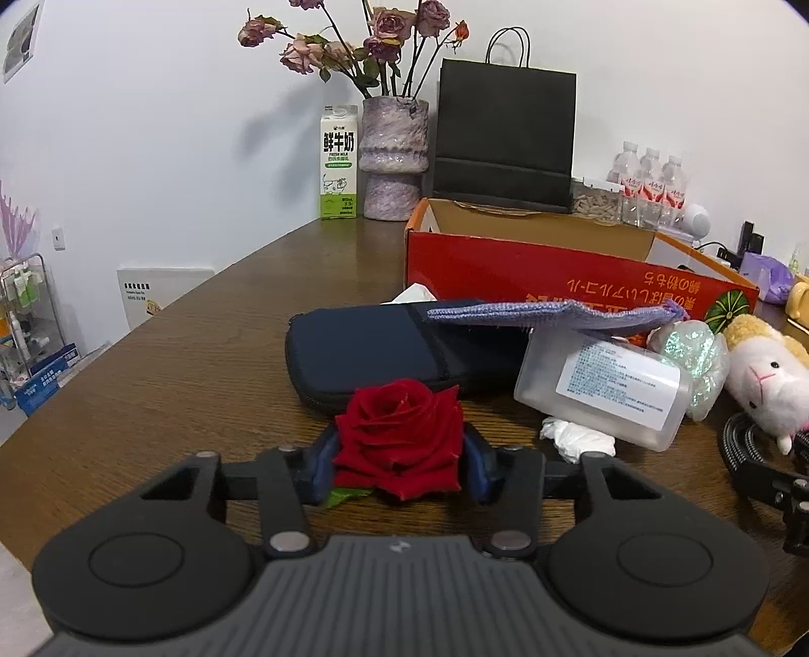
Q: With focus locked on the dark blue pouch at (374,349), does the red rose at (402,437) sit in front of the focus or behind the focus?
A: in front of the focus
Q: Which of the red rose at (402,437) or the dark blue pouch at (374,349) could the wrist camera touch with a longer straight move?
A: the dark blue pouch
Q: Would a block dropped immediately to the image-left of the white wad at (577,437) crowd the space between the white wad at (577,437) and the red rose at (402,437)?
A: yes
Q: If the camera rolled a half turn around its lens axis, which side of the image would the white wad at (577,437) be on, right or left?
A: left
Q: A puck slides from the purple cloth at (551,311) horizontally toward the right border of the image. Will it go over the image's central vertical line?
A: no
